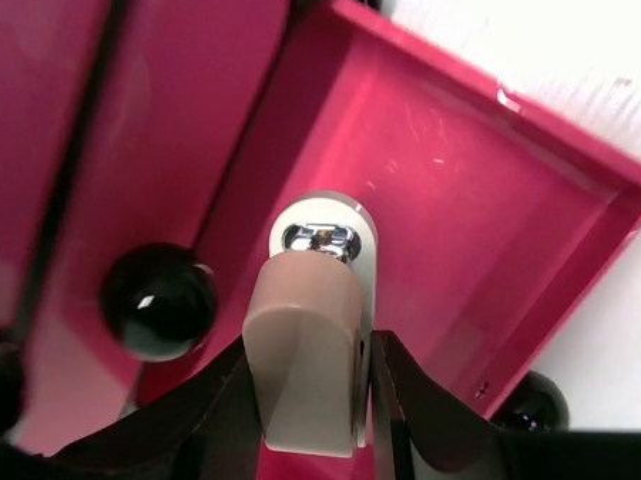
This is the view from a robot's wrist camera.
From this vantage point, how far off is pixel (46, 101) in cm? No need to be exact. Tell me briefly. Looks like 9 centimeters.
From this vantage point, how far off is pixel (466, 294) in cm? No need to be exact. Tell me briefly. Looks like 20 centimeters.
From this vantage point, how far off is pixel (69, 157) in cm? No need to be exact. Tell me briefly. Looks like 10 centimeters.
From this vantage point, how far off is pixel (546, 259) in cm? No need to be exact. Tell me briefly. Looks like 18 centimeters.
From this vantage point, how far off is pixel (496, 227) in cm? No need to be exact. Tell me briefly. Looks like 19 centimeters.
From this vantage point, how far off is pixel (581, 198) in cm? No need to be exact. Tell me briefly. Looks like 18 centimeters.
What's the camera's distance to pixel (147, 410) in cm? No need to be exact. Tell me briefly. About 9 centimeters from the camera.
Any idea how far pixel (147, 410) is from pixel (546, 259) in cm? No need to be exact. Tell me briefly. Close to 14 centimeters.
